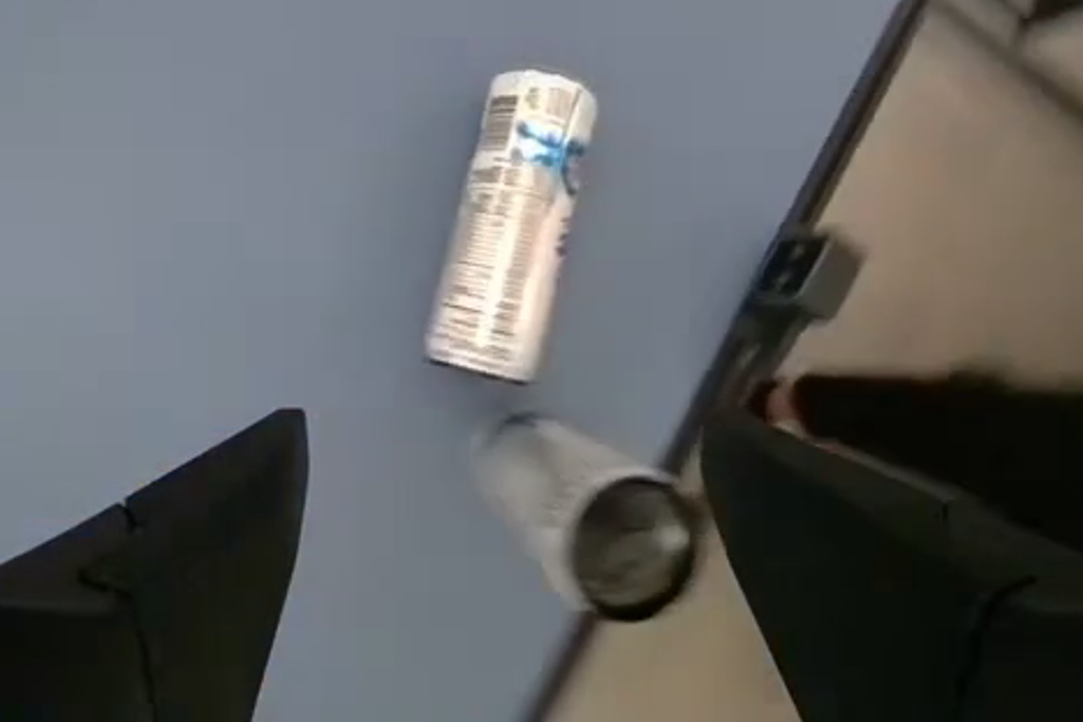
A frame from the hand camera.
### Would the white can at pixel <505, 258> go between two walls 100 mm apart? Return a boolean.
True

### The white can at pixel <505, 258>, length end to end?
147 mm

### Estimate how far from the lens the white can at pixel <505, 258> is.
355 mm

